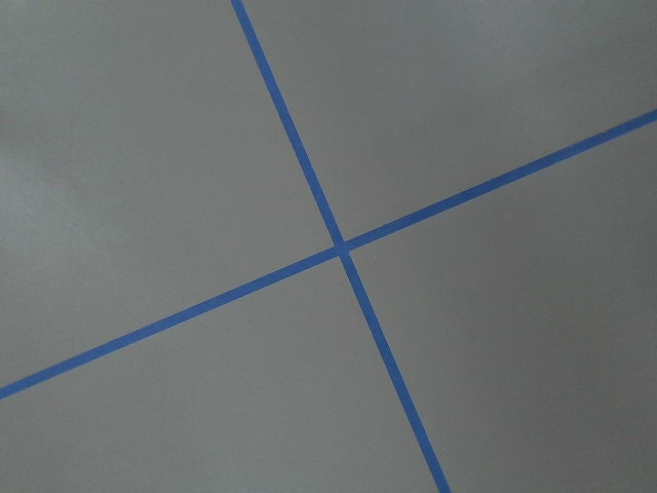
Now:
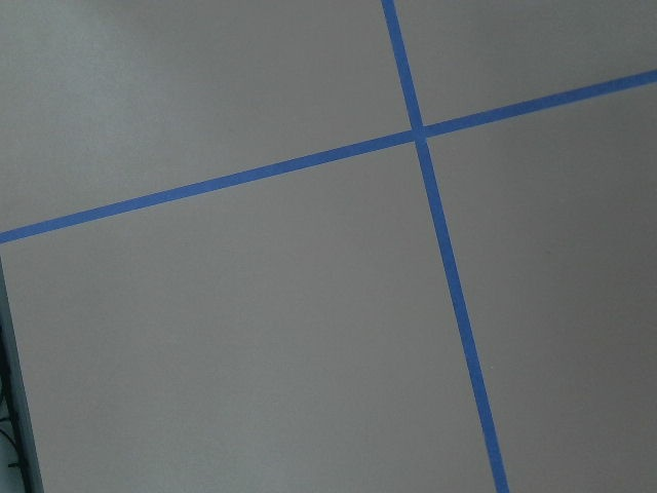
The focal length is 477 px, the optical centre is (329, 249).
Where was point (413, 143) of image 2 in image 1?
[337, 257]
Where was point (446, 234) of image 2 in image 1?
[381, 335]
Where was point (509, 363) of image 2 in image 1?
[459, 442]
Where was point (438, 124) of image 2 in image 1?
[357, 238]
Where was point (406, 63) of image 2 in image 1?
[319, 187]
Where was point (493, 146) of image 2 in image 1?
[408, 249]
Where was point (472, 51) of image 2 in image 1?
[375, 169]
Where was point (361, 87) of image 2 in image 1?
[283, 215]
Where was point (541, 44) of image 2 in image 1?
[433, 154]
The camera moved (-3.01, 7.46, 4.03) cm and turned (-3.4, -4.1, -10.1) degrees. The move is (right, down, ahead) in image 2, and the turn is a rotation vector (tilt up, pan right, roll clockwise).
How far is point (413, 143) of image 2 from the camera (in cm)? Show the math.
Match in image 1: (337, 257)
Lens distortion: small
With the camera's turn undone = (337, 257) rotated by (3.4, 4.1, 10.1) degrees = (372, 233)
Disparity in y = 233 - 143 = 90 px
Pixels from centre = 233 - 249 = -16 px
Depth = (focal length * move down - pixels from centre * move ahead) / disparity = (477 * 7.46 - (-16) * 4.03) / 90 = (3558.42 - (-64.48)) / 90 = 3622.9 / 90 = 40.3 cm
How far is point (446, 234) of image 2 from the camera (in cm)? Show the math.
Match in image 1: (381, 335)
Lens distortion: small
With the camera's turn undone = (381, 335) rotated by (3.4, 4.1, 10.1) degrees = (402, 318)
Disparity in y = 318 - 234 = 84 px
Pixels from centre = 318 - 249 = 69 px
Depth = (focal length * move down - pixels from centre * move ahead) / disparity = (477 * 7.46 - 69 * 4.03) / 84 = (3558.42 - 278.07) / 84 = 3280.35 / 84 = 39.1 cm
